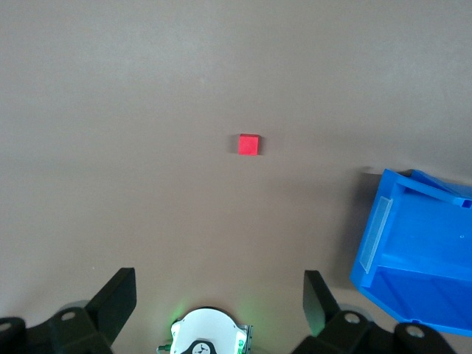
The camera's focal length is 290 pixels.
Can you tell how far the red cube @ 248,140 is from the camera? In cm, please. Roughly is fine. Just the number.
54

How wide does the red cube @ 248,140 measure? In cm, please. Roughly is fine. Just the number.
3

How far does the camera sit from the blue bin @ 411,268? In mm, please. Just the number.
602

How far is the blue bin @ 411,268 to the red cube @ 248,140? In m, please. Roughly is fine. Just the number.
0.44

